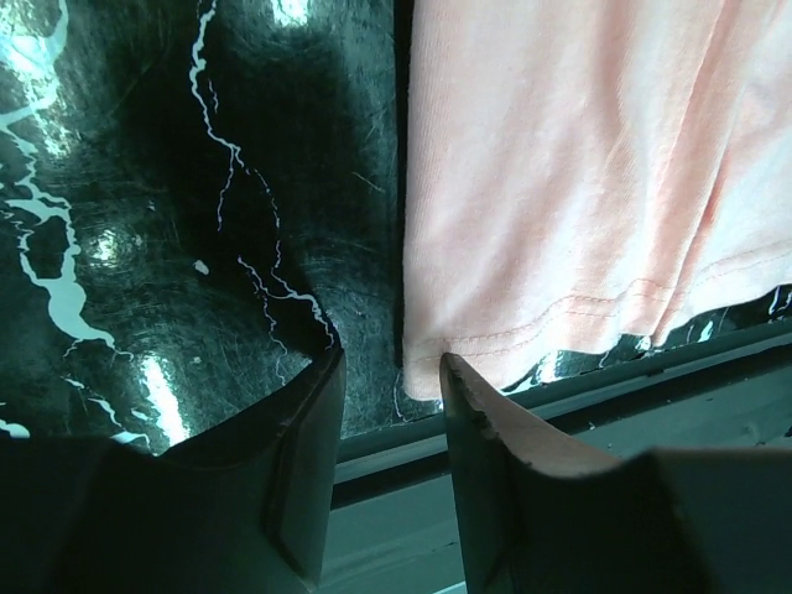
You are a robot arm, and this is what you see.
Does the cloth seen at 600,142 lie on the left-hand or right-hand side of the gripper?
right
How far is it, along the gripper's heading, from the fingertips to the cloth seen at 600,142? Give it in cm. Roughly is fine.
4
